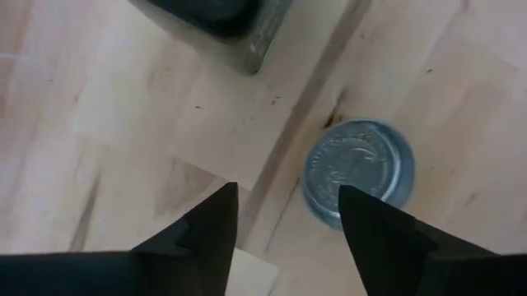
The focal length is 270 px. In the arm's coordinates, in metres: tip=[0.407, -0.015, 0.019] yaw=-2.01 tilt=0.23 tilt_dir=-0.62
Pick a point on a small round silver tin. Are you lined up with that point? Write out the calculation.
Small round silver tin: at (355, 171)
Where the gripper would land: (284, 180)
Error right in the image: about 0.033 m
Error up in the image: about 0.005 m
Image right, in the arm's axes = (cos(yaw), sin(yaw)) = (cos(-2.01), sin(-2.01)) = (-0.425, -0.905)
Image up, in the arm's axes = (-sin(yaw), cos(yaw)) = (0.905, -0.425)
Move = error right * image right + error up * image up = 0.033 * (-0.425, -0.905) + 0.005 * (0.905, -0.425) = (-0.010, -0.032) m
New position = tip + move = (0.407, -0.015) + (-0.010, -0.032) = (0.397, -0.047) m
Distance to move = sqrt((-0.010)^2 + (-0.032)^2) = 0.034 m
Lined up (within 0.02 m)? 0.034 >= 0.02, so no
